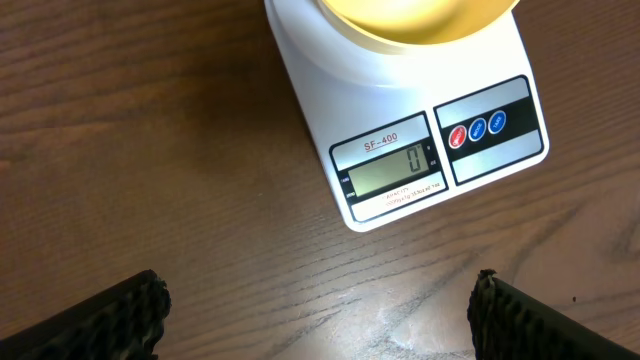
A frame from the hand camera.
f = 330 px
<question>If the end effector should aim straight at the scale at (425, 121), what in-plane move is needed?</question>
<answer>6.7 cm right; 1.4 cm up</answer>
<question>Is 30 cm more than the distance from the fingertips to the display? (yes/no)</question>
<answer>yes</answer>
<question>Quick sanity check: is the red button closer than 20 cm to the end effector tips? (yes/no)</question>
<answer>yes</answer>
<question>Still short of the scale after the jaws advance 26 cm straight ahead? (yes/no)</question>
<answer>no</answer>
